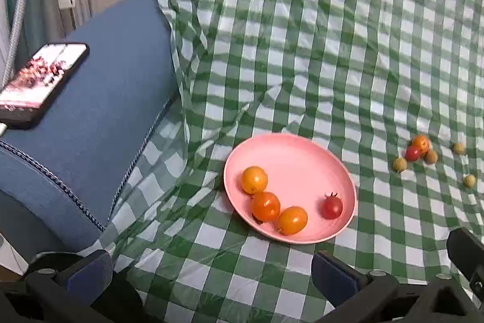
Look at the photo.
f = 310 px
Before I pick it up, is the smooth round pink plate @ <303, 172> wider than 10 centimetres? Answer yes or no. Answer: Yes.
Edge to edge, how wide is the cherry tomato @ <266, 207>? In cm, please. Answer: About 3.8 centimetres.
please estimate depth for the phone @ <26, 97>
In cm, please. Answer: About 27.9 centimetres.
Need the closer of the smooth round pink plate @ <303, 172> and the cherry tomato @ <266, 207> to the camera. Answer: The cherry tomato.
